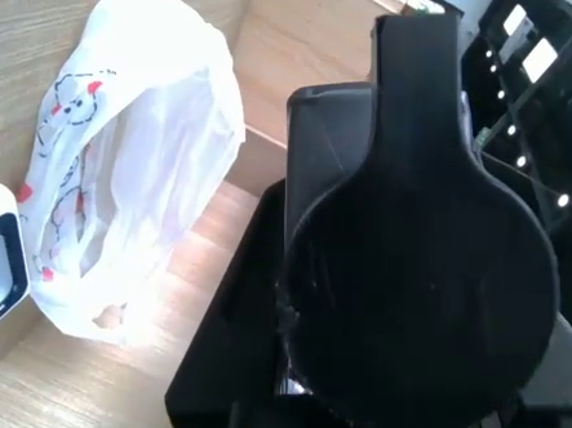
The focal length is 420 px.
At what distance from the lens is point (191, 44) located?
1.177ft

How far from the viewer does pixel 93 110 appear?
1.137ft

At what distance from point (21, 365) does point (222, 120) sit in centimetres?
40.6

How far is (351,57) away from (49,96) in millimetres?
540

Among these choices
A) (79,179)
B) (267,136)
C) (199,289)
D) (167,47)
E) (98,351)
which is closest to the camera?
(167,47)

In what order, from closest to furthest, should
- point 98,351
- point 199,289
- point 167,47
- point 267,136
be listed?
1. point 167,47
2. point 98,351
3. point 199,289
4. point 267,136

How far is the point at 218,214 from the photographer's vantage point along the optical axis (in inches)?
34.41

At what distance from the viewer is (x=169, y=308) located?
0.687 metres

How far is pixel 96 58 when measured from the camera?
35.5cm

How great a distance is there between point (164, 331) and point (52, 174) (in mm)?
352

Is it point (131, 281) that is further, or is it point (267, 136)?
point (267, 136)

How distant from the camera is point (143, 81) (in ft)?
1.120

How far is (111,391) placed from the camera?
57.0 centimetres

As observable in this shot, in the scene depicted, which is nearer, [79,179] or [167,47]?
[167,47]

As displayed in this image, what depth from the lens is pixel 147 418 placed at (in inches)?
22.12

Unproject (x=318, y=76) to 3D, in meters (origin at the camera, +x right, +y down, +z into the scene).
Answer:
(0.062, -0.261, 0.796)

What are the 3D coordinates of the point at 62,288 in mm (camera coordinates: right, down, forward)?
(-253, 85, 502)

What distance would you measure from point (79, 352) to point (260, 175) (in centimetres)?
48.1

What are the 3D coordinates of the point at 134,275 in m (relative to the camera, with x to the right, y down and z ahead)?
(-0.199, 0.081, 0.580)

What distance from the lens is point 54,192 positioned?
0.377m

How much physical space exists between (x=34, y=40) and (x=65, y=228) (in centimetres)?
25.6

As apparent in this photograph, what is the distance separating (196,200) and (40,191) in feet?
0.592

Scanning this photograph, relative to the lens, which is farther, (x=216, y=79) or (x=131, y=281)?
(x=131, y=281)
